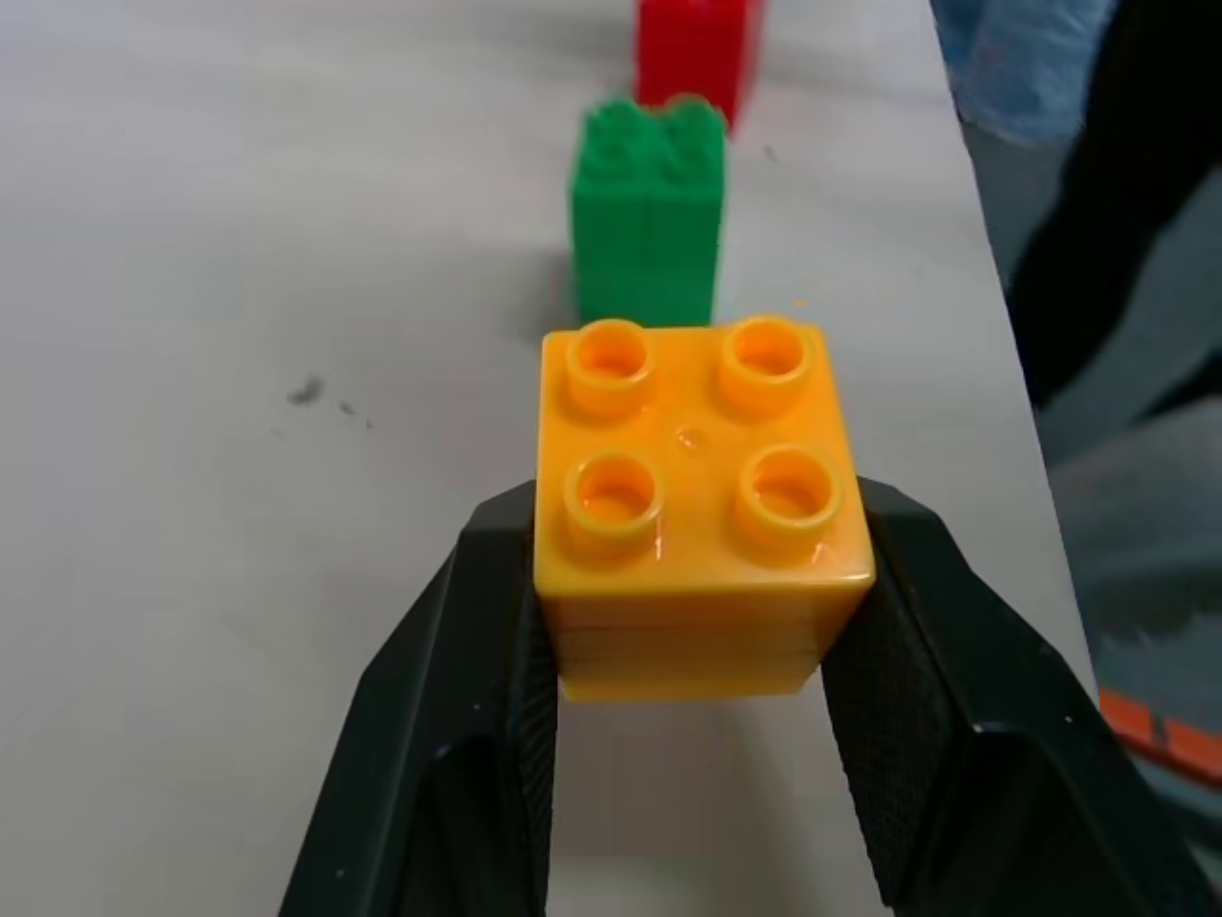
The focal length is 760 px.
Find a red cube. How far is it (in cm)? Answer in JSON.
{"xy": [697, 46], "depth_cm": 19.8}
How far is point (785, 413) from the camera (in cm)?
8.2
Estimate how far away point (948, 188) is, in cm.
21.0
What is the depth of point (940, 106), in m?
0.235
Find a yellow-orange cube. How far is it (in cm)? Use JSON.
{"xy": [707, 558], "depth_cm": 7.3}
